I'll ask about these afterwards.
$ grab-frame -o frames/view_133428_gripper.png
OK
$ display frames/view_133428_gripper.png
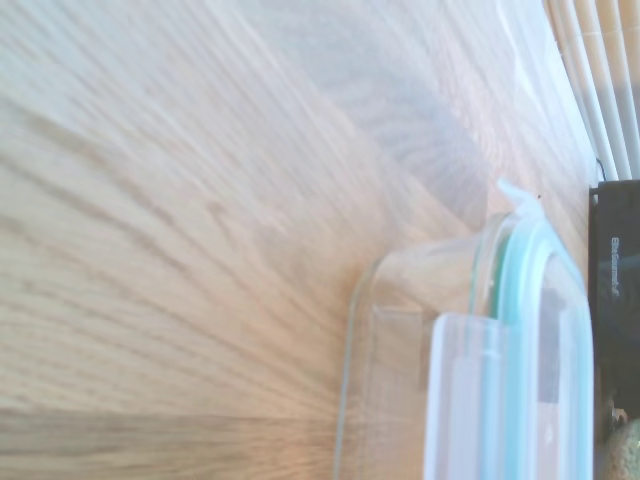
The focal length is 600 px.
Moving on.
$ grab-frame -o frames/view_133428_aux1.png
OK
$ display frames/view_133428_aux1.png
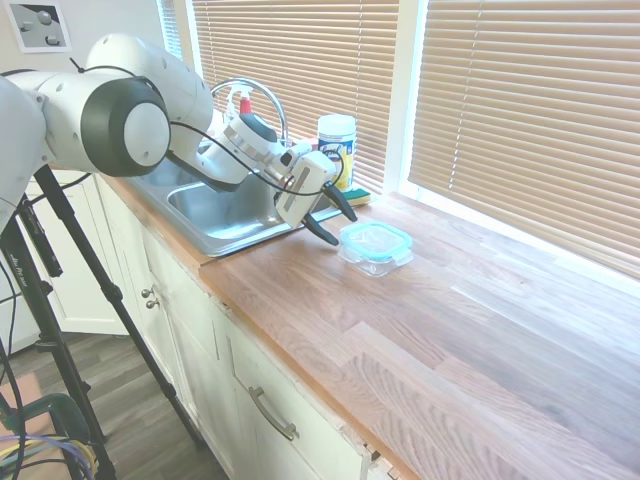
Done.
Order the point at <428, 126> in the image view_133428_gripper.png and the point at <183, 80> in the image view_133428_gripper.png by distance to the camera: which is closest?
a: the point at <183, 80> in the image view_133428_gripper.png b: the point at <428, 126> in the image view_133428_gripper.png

a

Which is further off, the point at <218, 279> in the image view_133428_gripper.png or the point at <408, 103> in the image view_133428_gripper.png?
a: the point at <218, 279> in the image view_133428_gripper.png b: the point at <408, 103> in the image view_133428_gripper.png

b

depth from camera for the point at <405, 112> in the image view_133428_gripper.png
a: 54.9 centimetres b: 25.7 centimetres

b

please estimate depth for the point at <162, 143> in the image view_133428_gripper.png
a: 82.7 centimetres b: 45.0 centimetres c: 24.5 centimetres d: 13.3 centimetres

d

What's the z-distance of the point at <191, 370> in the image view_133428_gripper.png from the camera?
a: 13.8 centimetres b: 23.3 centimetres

a

